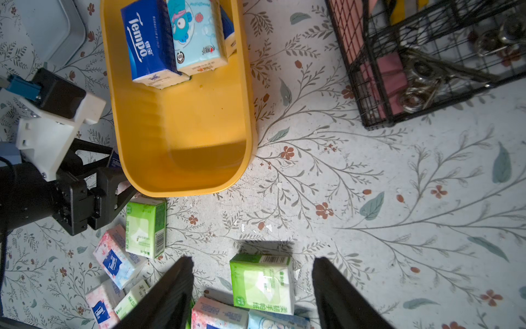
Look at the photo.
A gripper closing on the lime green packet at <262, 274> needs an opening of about 7.4 centimetres.
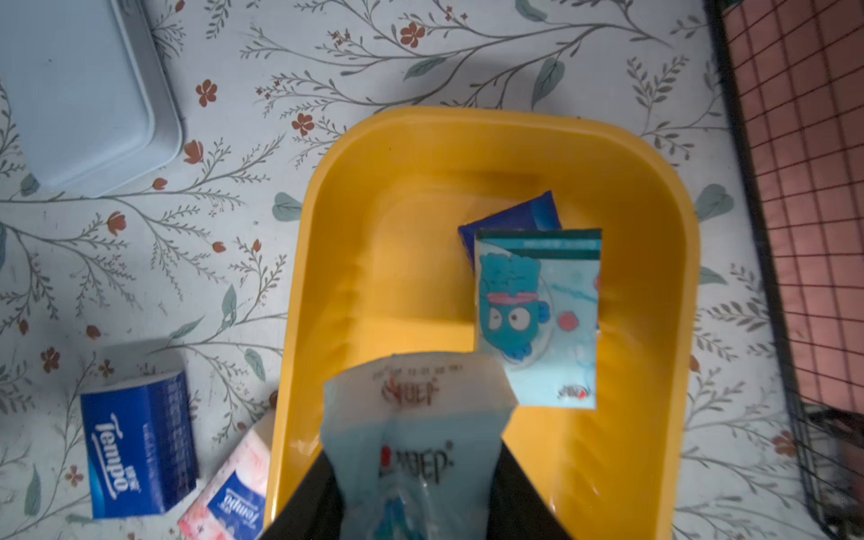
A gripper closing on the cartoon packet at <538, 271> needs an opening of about 5.0 centimetres.
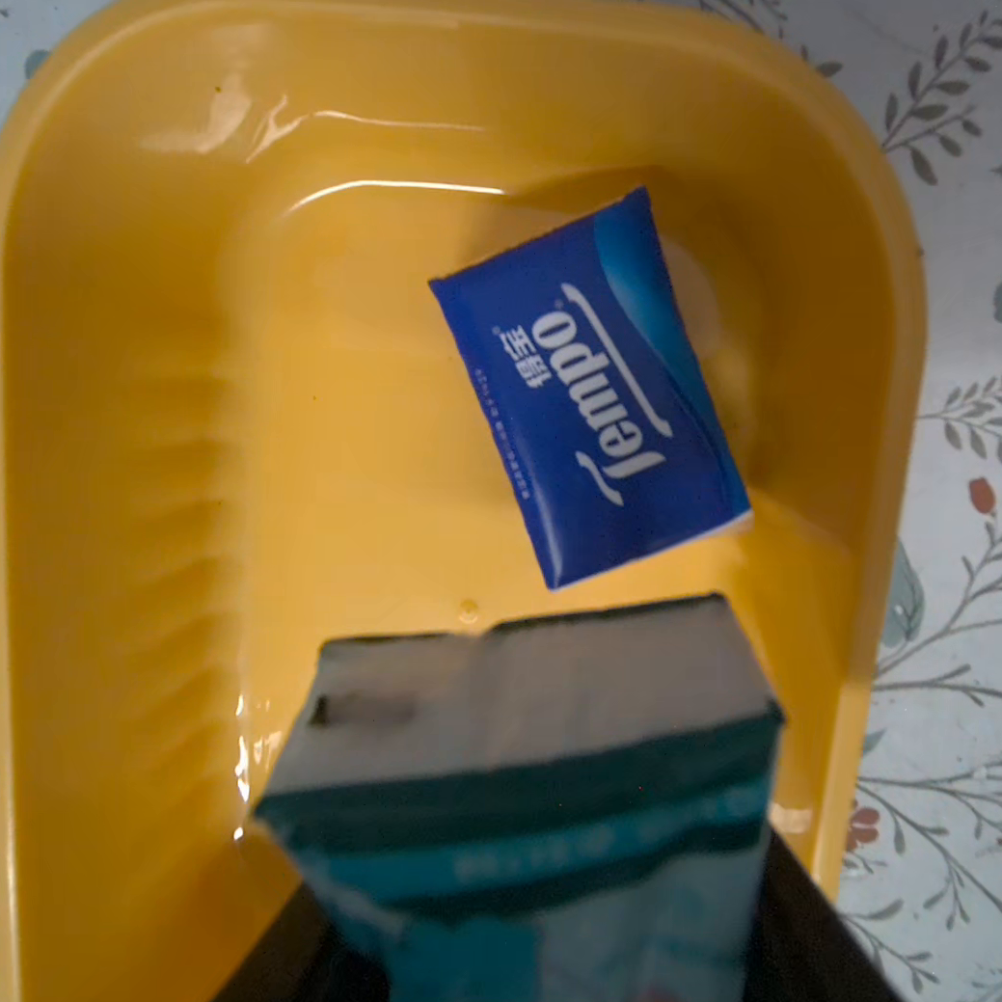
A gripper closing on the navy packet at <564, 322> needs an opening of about 4.9 centimetres.
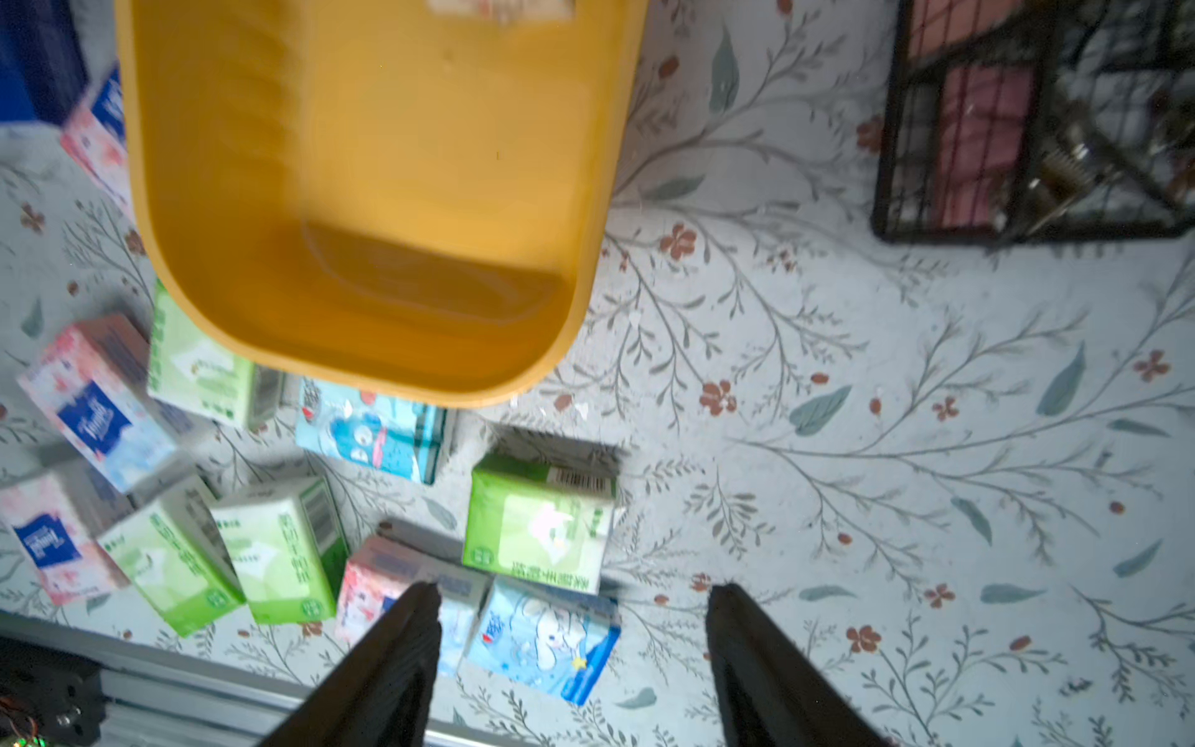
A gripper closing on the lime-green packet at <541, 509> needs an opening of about 7.1 centimetres.
